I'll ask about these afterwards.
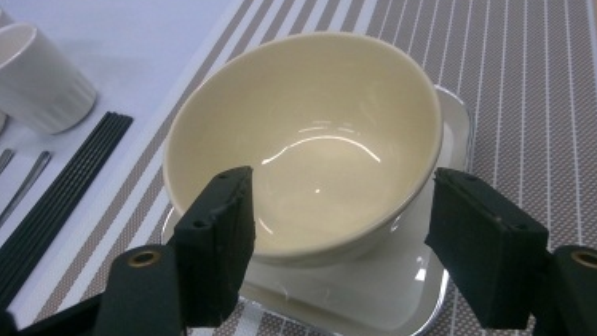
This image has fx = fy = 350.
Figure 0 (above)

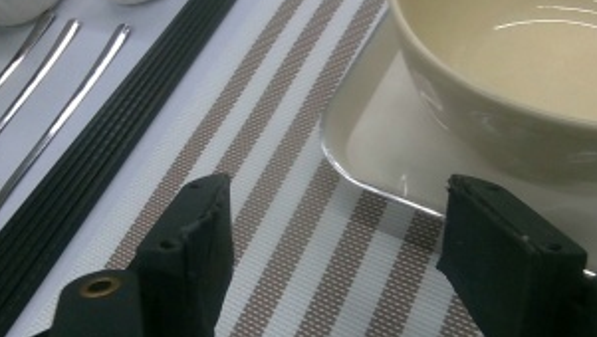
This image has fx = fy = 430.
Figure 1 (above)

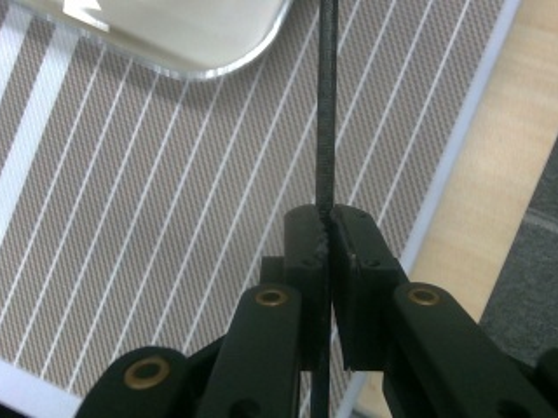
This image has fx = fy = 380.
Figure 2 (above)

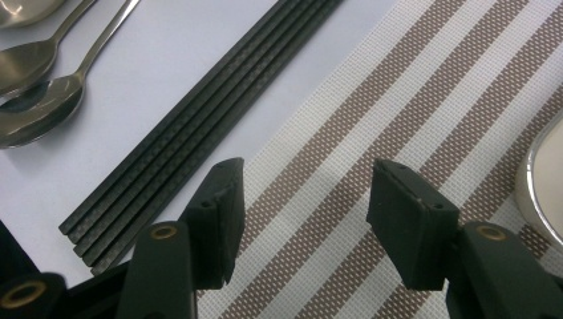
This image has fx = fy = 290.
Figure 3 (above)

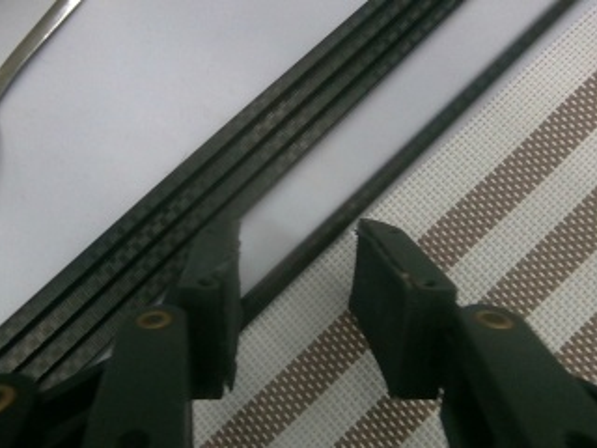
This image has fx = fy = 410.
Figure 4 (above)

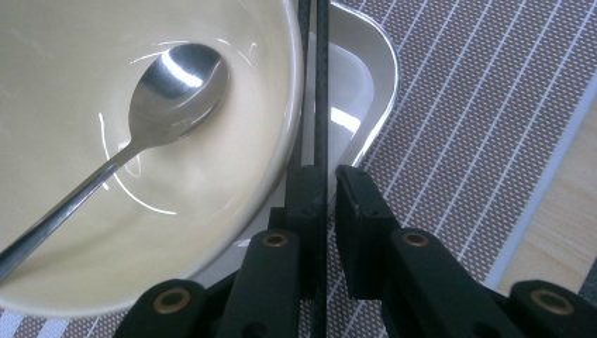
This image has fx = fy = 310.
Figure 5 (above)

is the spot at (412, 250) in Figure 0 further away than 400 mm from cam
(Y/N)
N
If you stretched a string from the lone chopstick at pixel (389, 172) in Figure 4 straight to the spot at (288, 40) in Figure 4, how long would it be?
51 mm
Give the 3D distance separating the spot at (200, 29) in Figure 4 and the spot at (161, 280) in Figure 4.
78 mm
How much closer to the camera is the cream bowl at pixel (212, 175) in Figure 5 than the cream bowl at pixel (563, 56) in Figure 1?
42 mm
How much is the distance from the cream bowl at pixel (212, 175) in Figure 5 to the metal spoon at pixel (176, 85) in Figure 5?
40 mm
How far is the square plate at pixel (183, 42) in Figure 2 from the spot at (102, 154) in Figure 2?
56 mm
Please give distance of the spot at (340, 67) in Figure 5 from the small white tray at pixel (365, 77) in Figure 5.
13 mm
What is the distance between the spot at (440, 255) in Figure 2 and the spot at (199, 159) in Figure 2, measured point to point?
108 mm
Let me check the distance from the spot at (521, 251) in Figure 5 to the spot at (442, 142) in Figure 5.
63 mm
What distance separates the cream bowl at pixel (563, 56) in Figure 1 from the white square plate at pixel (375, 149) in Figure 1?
85 mm
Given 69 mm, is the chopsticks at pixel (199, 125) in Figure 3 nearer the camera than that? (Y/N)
N
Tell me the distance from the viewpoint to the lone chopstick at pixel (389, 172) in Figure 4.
118 mm
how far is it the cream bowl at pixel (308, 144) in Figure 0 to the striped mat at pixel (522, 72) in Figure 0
150 mm
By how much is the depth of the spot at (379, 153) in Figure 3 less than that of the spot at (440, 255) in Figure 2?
30 mm
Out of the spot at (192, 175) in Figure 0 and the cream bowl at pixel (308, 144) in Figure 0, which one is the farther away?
The cream bowl at pixel (308, 144) in Figure 0
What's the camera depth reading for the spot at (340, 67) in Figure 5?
141 mm
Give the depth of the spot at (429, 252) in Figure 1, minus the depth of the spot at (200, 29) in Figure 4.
37 mm
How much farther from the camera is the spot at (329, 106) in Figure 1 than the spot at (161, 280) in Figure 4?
90 mm
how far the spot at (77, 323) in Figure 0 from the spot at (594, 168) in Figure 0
230 mm
